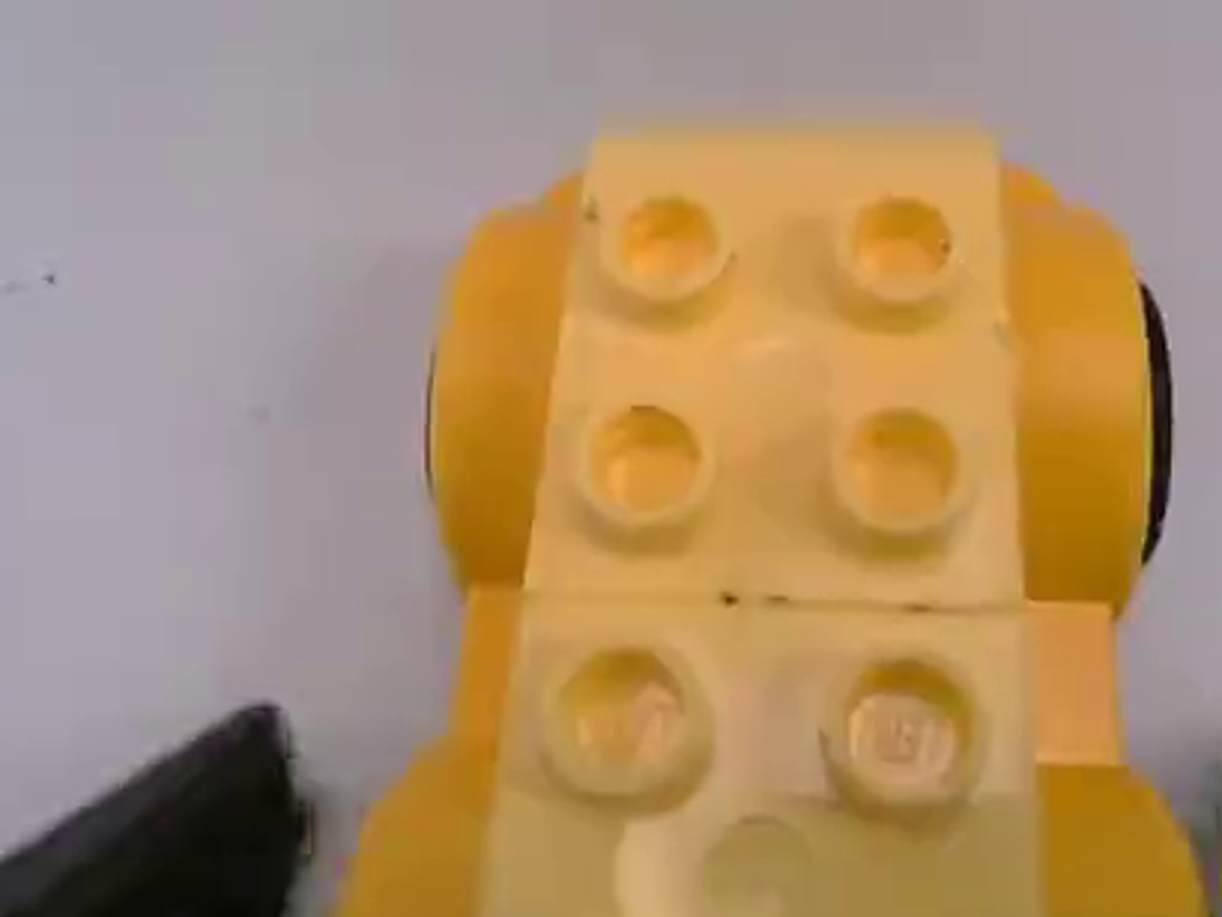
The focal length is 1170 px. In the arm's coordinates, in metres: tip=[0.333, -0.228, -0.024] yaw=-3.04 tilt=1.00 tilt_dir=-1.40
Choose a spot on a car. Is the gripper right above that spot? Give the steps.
Car: pixel (772, 512)
Where the gripper would land: (772, 763)
Offset right in the picture ≈ 0.003 m
Offset up in the picture ≈ 0.009 m
Picture right, in the arm's axes = (cos(yaw), sin(yaw)) = (cos(-3.04), sin(-3.04)) = (-0.995, -0.101)
Picture up, in the arm's axes = (-sin(yaw), cos(yaw)) = (0.101, -0.995)
Move = offset right · picture right + offset up · picture up = 0.003 · (-0.995, -0.101) + 0.009 · (0.101, -0.995) = (-0.002, -0.009) m
Goal = tip + move = (0.333, -0.228) + (-0.002, -0.009) = (0.331, -0.237) m
Distance to move = √((-0.002)² + (-0.009)²) = 0.009 m
Lined up (within 0.02 m)? 0.009 < 0.02, so yes
